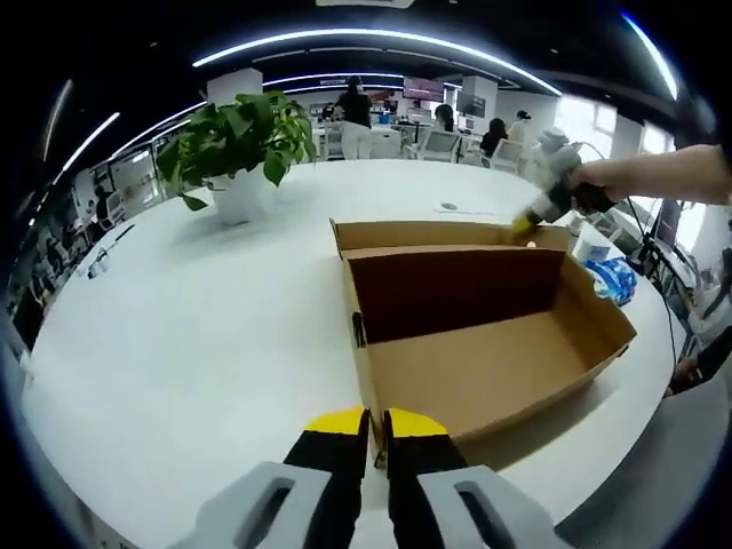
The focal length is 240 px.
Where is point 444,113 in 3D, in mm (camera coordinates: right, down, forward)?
(675, -1859, 1847)

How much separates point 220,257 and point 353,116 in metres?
2.546

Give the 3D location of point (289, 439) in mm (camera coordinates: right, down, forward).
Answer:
(-75, 121, 170)

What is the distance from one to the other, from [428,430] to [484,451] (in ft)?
0.446

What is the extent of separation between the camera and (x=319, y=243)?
39.5cm

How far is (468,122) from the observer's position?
271.5 centimetres

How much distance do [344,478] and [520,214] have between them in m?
0.399

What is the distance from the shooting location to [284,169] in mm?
369

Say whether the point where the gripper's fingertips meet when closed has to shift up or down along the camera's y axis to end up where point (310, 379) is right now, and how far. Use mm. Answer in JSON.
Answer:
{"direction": "down", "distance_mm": 28}

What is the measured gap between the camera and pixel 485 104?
245.4cm

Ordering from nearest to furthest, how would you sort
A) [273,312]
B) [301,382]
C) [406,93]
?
1. [301,382]
2. [273,312]
3. [406,93]

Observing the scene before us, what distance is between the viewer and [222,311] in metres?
0.273

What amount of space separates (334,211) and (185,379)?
0.427 m

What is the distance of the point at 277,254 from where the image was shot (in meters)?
0.370

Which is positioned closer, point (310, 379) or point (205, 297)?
point (310, 379)

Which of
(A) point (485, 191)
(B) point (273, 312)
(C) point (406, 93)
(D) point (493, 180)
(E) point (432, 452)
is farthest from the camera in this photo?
(C) point (406, 93)

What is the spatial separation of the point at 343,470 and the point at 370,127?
9.524 feet

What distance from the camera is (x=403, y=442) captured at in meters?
0.076

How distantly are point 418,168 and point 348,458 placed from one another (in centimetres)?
95.4

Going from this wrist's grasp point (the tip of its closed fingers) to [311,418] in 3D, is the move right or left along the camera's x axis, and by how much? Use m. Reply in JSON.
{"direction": "left", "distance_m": 0.055}

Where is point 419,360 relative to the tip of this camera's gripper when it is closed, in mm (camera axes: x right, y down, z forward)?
(43, 12, 106)

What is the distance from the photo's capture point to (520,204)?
639 millimetres

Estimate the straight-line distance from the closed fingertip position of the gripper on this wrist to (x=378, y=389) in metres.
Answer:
0.088

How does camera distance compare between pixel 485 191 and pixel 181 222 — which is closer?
pixel 181 222

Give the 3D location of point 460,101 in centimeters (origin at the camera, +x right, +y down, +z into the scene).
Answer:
(115.9, -275.1, 239.0)

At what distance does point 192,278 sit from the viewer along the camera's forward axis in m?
0.322

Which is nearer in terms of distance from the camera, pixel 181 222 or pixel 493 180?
pixel 181 222
